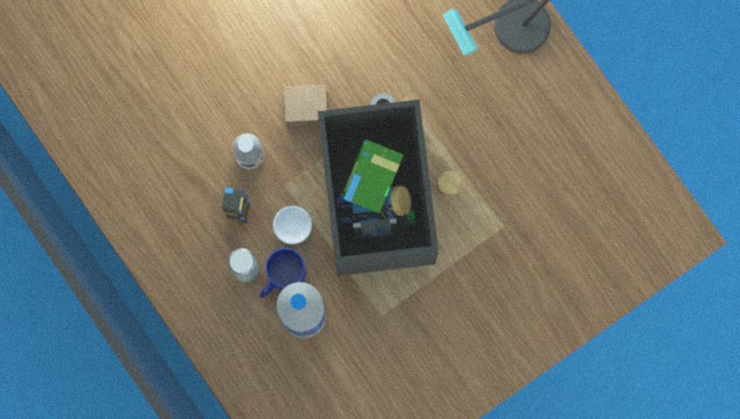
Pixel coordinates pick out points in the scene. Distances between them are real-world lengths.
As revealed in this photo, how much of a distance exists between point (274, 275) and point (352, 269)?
181 mm

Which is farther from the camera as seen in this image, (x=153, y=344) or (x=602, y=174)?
(x=153, y=344)

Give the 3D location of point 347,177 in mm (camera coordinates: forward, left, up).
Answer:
(4247, 45, 65)

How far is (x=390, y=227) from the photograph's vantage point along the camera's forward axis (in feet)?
13.71

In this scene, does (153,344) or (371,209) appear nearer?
(371,209)

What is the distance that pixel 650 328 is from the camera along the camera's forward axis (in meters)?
5.13

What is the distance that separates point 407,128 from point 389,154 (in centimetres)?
25.2

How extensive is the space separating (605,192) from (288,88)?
2.225 ft

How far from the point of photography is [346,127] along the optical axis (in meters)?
4.19

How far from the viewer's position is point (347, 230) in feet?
13.88

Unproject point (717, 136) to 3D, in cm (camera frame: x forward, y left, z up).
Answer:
(520.1, -86.8, 18.2)

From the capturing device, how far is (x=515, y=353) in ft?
13.78

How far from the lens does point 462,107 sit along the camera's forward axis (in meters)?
4.27

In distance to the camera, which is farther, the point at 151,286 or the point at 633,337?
the point at 633,337

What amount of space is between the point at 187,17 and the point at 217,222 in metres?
0.43

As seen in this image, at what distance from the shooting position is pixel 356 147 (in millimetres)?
4256

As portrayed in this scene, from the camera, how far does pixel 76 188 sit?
424.9cm
